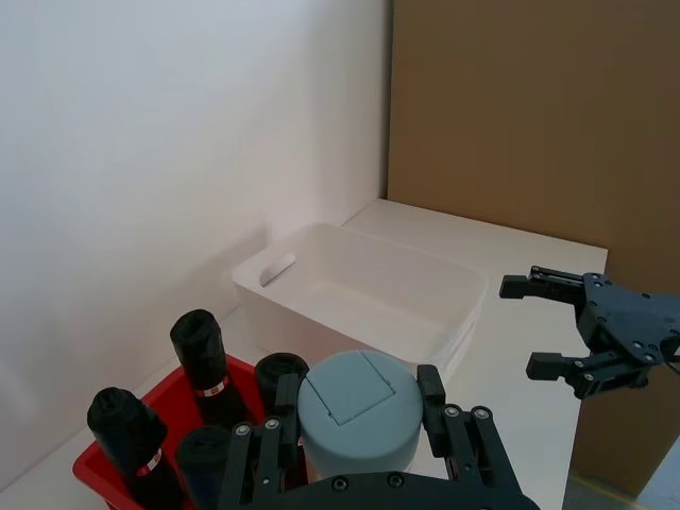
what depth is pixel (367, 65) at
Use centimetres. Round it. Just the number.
81
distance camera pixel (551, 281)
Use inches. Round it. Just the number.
13
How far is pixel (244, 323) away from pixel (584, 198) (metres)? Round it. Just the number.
0.64
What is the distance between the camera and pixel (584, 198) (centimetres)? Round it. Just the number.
77
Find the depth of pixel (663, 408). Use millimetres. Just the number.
878
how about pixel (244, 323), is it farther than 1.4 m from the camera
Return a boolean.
false
